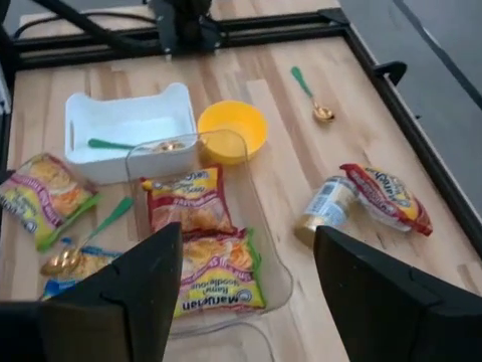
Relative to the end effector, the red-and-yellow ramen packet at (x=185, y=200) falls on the left.
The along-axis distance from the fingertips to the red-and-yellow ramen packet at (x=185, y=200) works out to 32 cm.
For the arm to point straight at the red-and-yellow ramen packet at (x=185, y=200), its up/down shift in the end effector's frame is 13 cm down.
